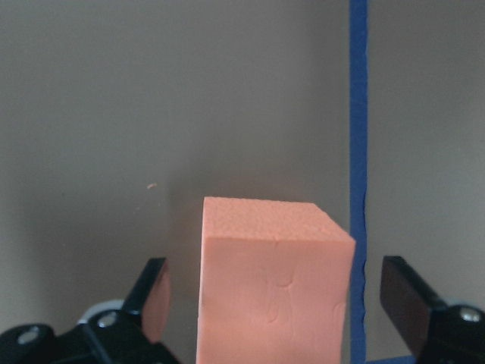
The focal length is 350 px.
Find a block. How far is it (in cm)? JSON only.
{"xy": [276, 258], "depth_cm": 13.2}
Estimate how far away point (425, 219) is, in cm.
20.5
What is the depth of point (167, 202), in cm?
18.8
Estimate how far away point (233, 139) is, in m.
0.186
